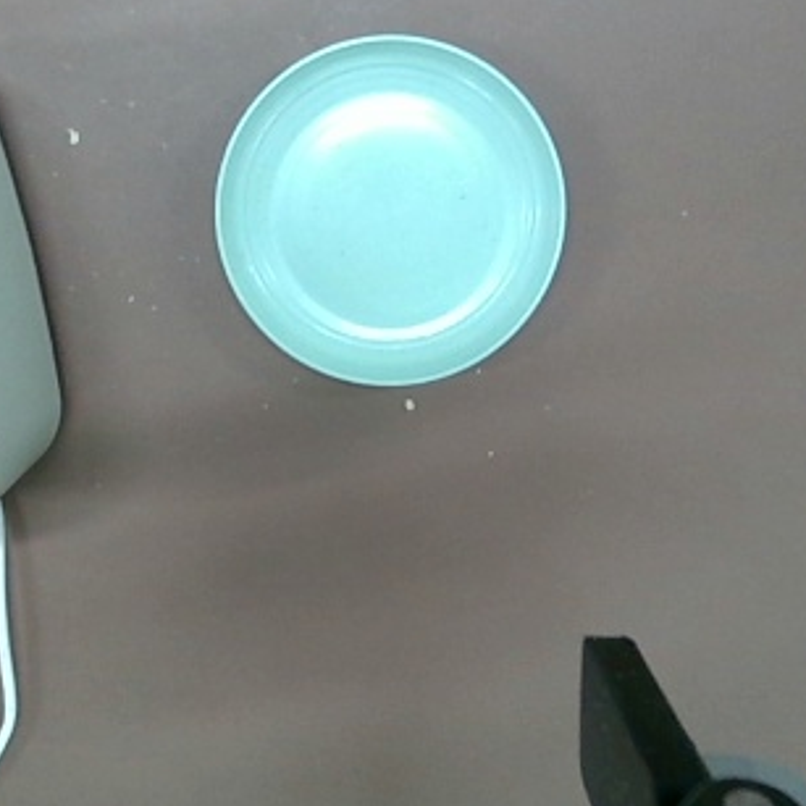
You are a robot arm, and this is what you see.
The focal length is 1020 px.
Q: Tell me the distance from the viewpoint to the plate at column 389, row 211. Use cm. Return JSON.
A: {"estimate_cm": 59.5}
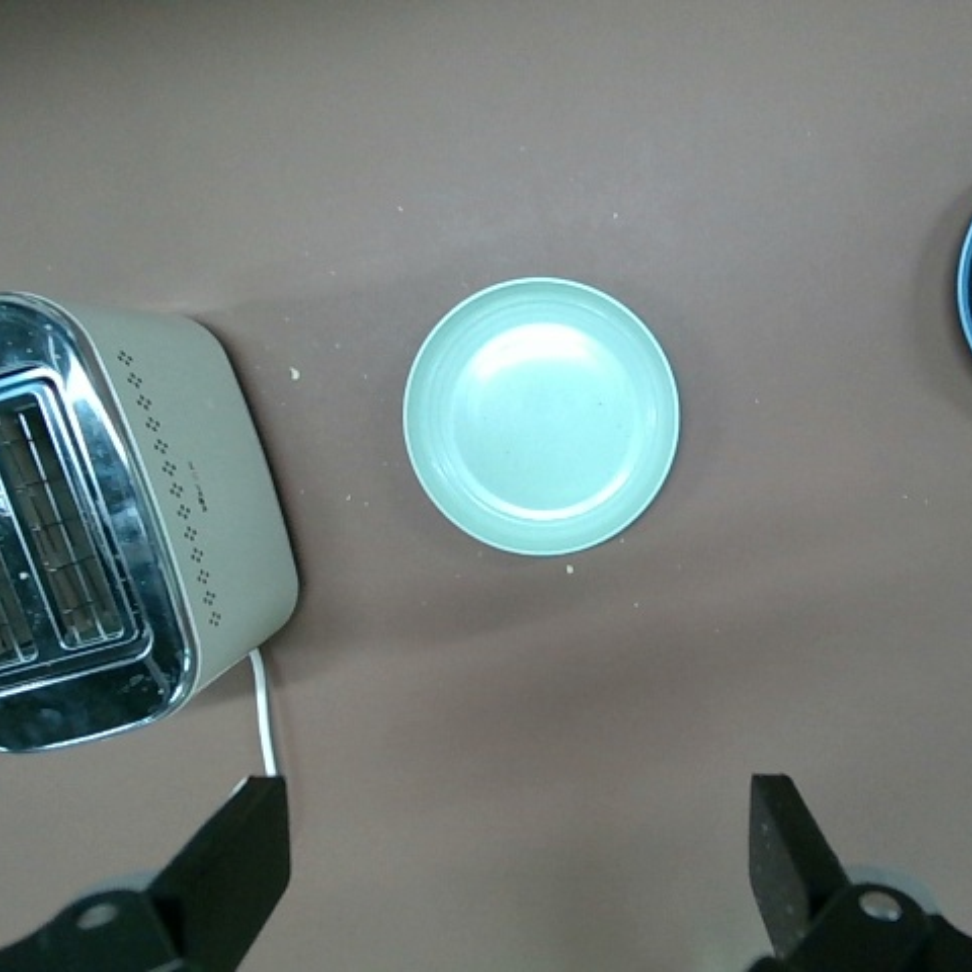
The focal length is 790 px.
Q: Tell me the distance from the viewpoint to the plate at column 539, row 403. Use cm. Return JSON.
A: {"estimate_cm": 58.0}
